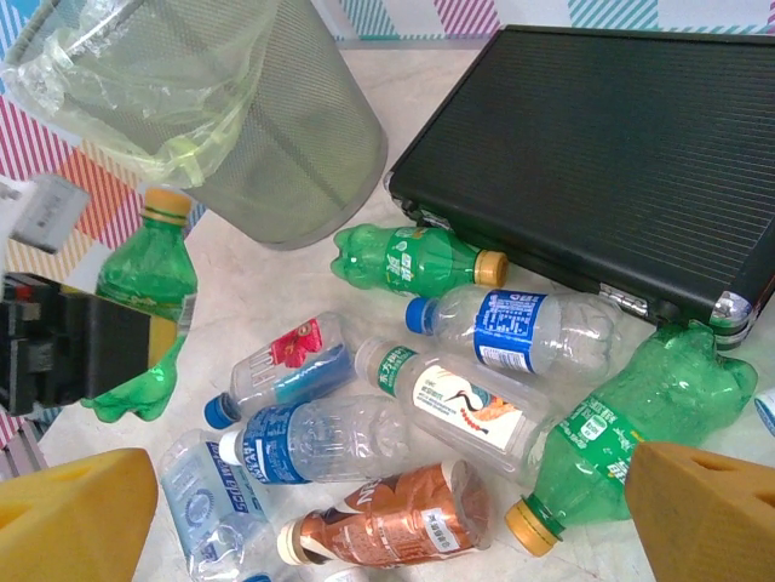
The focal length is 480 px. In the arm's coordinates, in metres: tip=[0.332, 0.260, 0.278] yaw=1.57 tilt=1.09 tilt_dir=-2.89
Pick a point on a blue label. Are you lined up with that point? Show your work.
Blue label: at (506, 315)
Spot straight below the gripper: (576, 557)
Gap right in the image ≈ -0.008 m
Gap up in the image ≈ 0.143 m
Image right, in the arm's axes = (cos(yaw), sin(yaw)) = (cos(1.57), sin(1.57)) = (0.001, 1.000)
Image up, in the arm's axes = (-sin(yaw), cos(yaw)) = (-1.000, 0.001)
Move = gap right × image right + gap up × image up = -0.008 × (0.001, 1.000) + 0.143 × (-1.000, 0.001) = (-0.143, -0.008) m
Goal = tip + move = (0.332, 0.260) + (-0.143, -0.008) = (0.189, 0.252) m
Length of the move = √((-0.143)² + (-0.008)²) = 0.143 m
Lined up (within 0.02 m)? 0.143 ≥ 0.02, so no
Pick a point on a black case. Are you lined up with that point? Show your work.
Black case: at (603, 157)
Spot straight below the gripper: (576, 557)
Gap right in the image ≈ 0.081 m
Gap up in the image ≈ 0.244 m
Image right, in the arm's axes = (cos(yaw), sin(yaw)) = (cos(1.57), sin(1.57)) = (0.001, 1.000)
Image up, in the arm's axes = (-sin(yaw), cos(yaw)) = (-1.000, 0.001)
Move = gap right × image right + gap up × image up = 0.081 × (0.001, 1.000) + 0.244 × (-1.000, 0.001) = (-0.244, 0.081) m
Goal = tip + move = (0.332, 0.260) + (-0.244, 0.081) = (0.088, 0.341) m
Length of the move = √((-0.244)² + 0.081²) = 0.257 m
Lined up (within 0.02 m)? 0.257 ≥ 0.02, so no
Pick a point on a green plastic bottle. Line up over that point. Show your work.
Green plastic bottle: at (415, 261)
Spot straight below the gripper: (576, 557)
Gap right in the image ≈ -0.072 m
Gap up in the image ≈ 0.211 m
Image right, in the arm's axes = (cos(yaw), sin(yaw)) = (cos(1.57), sin(1.57)) = (0.001, 1.000)
Image up, in the arm's axes = (-sin(yaw), cos(yaw)) = (-1.000, 0.001)
Move = gap right × image right + gap up × image up = -0.072 × (0.001, 1.000) + 0.211 × (-1.000, 0.001) = (-0.211, -0.072) m
Goal = tip + move = (0.332, 0.260) + (-0.211, -0.072) = (0.121, 0.188) m
Length of the move = √((-0.211)² + (-0.072)²) = 0.223 m
Lined up before moving (within 0.02 m)? 0.223 ≥ 0.02, so no
